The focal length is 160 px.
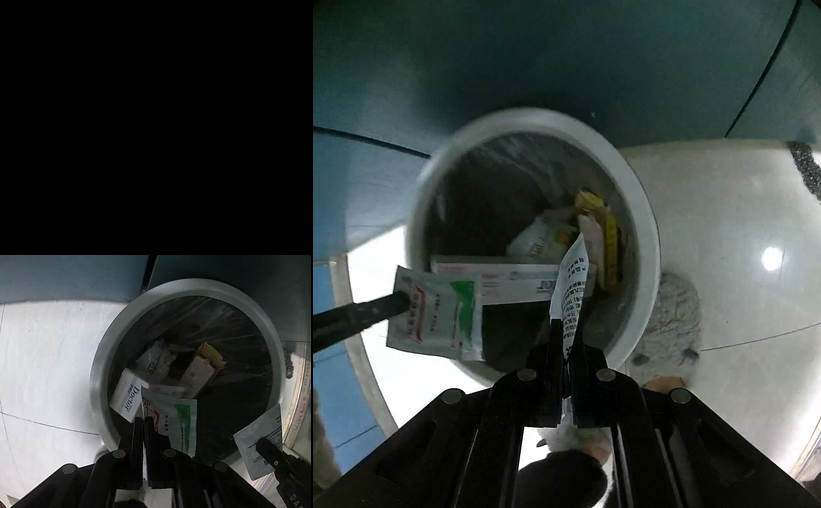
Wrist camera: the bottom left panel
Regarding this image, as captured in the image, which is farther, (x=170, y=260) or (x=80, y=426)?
(x=80, y=426)

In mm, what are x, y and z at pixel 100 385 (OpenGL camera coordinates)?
(-52, -4, -150)

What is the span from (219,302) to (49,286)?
261 mm

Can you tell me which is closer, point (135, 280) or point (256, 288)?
point (256, 288)

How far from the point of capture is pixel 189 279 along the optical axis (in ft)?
0.42

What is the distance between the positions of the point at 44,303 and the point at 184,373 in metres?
0.40

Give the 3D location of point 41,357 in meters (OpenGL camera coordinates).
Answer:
(-0.303, 0.063, -0.353)

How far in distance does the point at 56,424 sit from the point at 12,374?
8.13 inches

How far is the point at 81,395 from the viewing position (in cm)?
39.5

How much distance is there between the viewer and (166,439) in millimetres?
99

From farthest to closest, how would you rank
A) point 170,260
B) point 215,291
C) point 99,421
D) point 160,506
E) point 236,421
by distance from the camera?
point 160,506 → point 236,421 → point 99,421 → point 215,291 → point 170,260

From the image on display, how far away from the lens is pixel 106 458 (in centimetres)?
7.3

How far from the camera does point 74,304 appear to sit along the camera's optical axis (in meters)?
0.34

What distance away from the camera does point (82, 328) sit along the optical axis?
357 millimetres

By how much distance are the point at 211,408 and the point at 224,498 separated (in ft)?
0.75

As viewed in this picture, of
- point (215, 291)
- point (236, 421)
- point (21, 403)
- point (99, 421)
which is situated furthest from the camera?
point (21, 403)

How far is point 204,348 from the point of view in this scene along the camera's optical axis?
0.27 metres

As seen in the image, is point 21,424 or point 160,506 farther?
point 160,506

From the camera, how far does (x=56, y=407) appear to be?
15.33 inches

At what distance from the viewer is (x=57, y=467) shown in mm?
430

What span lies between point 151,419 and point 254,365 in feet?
0.58

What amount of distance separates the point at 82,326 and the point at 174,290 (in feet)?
1.00

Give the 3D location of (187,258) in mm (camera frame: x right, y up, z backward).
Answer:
(29, 100, -103)
